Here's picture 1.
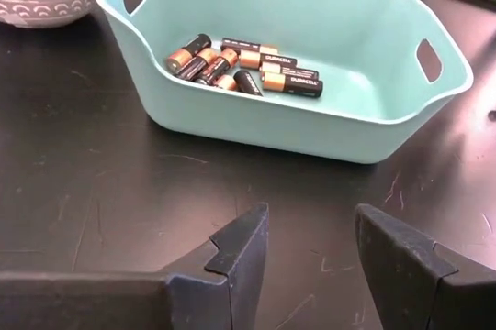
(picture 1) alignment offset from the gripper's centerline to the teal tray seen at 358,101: Right: 5.7 cm; up: 2.0 cm
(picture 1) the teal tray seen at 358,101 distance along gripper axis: 18.9 cm
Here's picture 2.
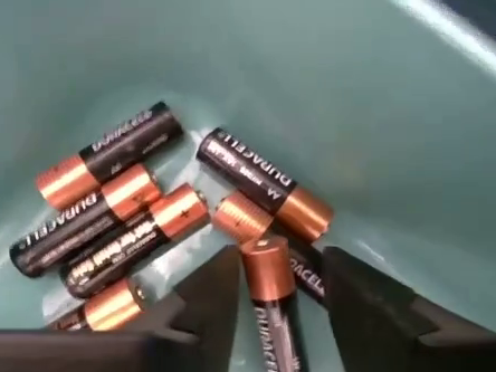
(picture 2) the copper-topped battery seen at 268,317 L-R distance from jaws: Left: 0.5 cm
